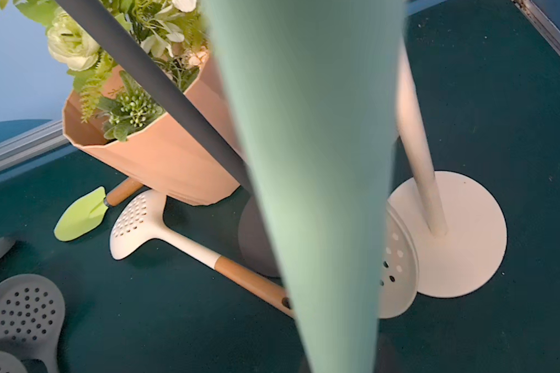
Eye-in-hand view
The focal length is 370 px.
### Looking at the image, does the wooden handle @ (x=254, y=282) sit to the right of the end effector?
no

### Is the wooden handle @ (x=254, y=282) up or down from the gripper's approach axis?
down

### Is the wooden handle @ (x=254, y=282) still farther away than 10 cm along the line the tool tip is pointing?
yes

